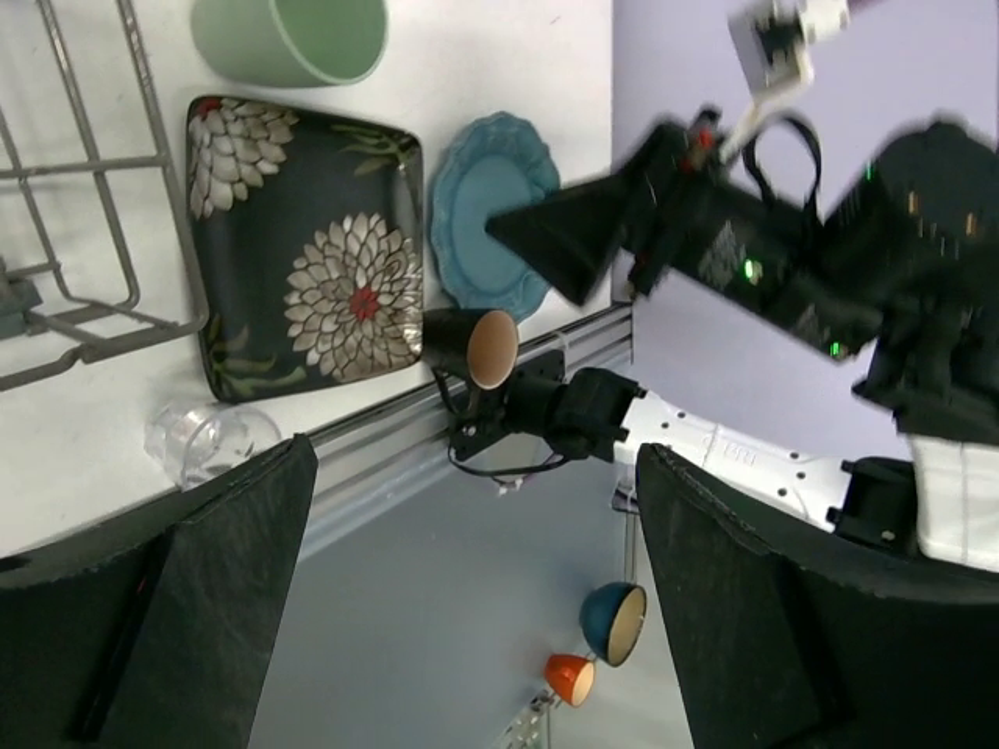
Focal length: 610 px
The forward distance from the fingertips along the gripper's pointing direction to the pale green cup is 9.9in.
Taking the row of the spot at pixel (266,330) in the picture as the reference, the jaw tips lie below it.
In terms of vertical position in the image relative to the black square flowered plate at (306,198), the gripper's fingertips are further down.
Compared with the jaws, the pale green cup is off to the left.
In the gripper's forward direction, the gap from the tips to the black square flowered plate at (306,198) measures 11.6in.
